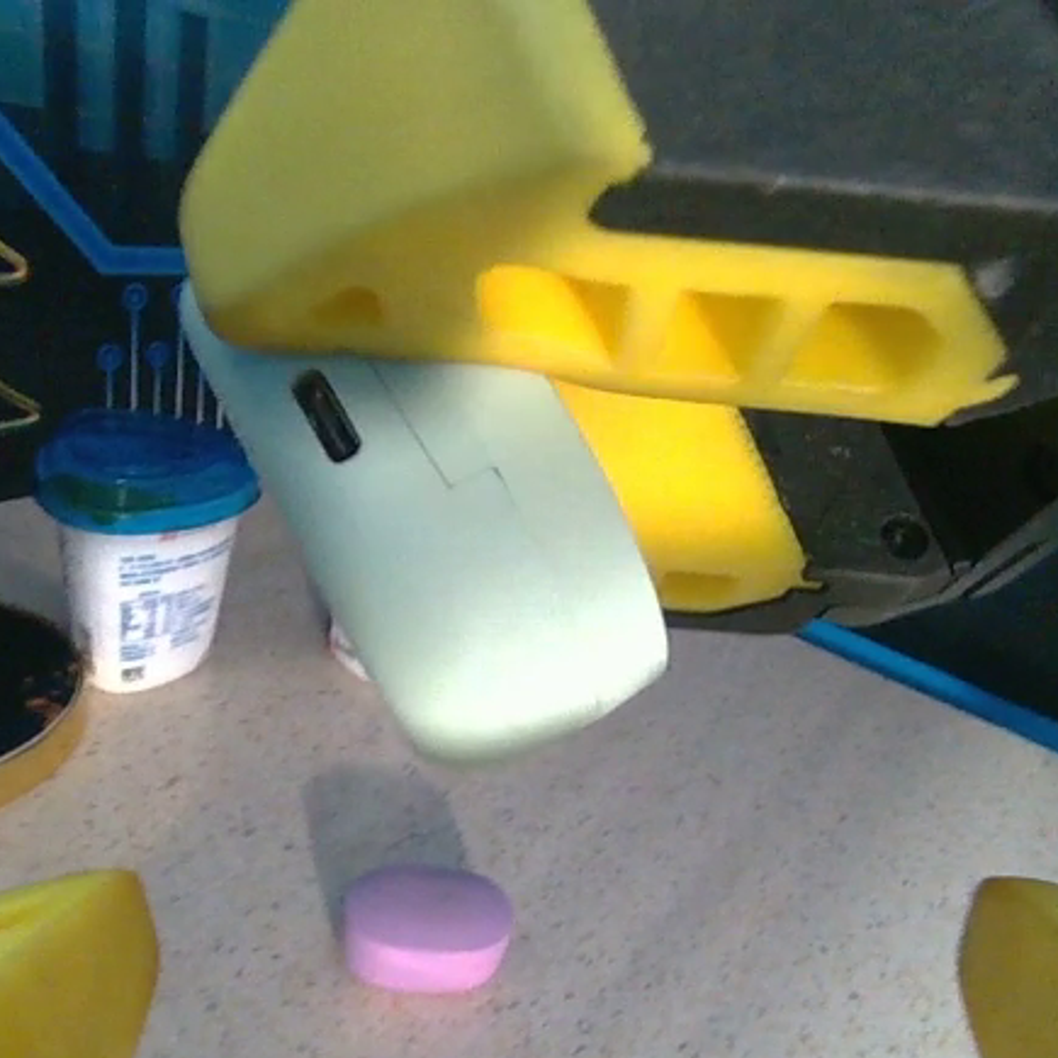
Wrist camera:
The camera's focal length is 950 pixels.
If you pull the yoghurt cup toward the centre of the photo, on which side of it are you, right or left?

right

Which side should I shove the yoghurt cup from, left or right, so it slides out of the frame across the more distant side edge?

left

